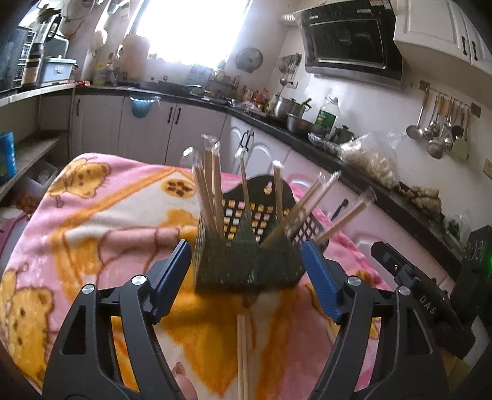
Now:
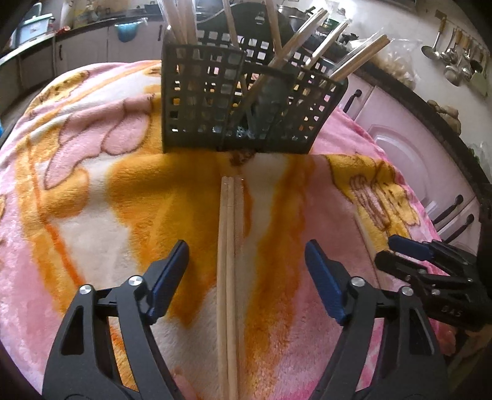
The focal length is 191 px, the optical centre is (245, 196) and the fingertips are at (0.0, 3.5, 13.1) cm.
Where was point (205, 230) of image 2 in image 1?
[229, 348]
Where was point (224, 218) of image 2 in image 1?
[240, 341]
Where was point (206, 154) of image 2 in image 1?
[226, 298]
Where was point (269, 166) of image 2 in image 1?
[267, 304]
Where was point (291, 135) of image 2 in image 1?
[284, 278]
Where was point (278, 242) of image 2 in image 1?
[271, 353]
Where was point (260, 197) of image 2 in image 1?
[261, 325]
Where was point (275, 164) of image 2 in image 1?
[271, 302]
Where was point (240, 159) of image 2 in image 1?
[248, 302]
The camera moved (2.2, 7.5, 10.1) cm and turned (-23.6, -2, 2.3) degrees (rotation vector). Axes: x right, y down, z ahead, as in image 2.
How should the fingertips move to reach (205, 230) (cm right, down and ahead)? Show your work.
In image 1: (229, 348)
Lens distortion: too large to triangulate
Depth by eye ≈ 13.5 cm
Right of the camera = (x - centre x) * depth / focal length = (205 - 245) * 13.5 / 191 = -2.8 cm
Down from the camera = (y - centre y) * depth / focal length = (230 - 196) * 13.5 / 191 = 2.4 cm
From the fingertips = (right, down, depth) - fingertips = (-2.8, 2.4, 13.5) - (0.0, 3.5, 13.1) = (-2.8, -1.1, 0.4) cm
Between the fingers? maybe
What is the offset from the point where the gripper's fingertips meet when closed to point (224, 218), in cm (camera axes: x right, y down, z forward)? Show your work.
In image 1: (240, 341)
Lens distortion: significant, but it mostly cancels in the depth
Without the rotation = (240, 341) rotated by (23.6, 2, -2.3) degrees = (250, 242)
Shift in x = 250 - 224 = 26 px
Pixels from centre = 250 - 245 = 5 px
Depth = (focal length * move right - pixels from centre * move ahead) / shift = (191 * 2.2 - 5 * 10.1) / 26 = (420.2 - 50.5) / 26 = 369.7 / 26 = 14.2 cm
Right of the camera = (x - centre x) * depth / focal length = (224 - 245) * 14.2 / 191 = -1.6 cm
Down from the camera = (y - centre y) * depth / focal length = (218 - 196) * 14.2 / 191 = 1.6 cm
From the fingertips = (right, down, depth) - fingertips = (-1.6, 1.6, 14.2) - (0.0, 3.5, 13.1) = (-1.6, -1.9, 1.1) cm
Between the fingers? no
